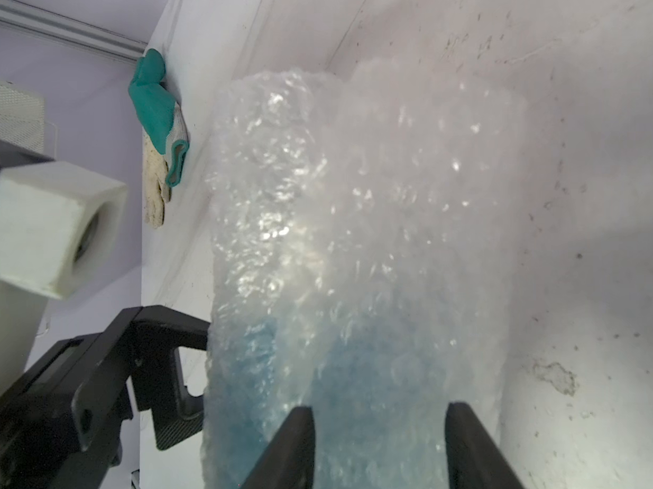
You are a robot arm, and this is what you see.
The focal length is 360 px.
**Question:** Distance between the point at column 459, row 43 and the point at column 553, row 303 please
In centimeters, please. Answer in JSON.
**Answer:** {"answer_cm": 10.7}

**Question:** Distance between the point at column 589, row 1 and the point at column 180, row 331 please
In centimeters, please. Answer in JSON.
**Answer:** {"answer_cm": 22.6}

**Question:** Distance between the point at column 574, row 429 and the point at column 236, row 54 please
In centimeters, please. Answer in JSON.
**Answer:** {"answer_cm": 36.5}

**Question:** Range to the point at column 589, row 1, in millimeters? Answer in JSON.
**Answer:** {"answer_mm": 103}

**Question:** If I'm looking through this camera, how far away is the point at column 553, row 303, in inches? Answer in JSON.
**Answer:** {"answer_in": 4.6}

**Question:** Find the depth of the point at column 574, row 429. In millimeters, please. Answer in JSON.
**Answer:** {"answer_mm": 113}

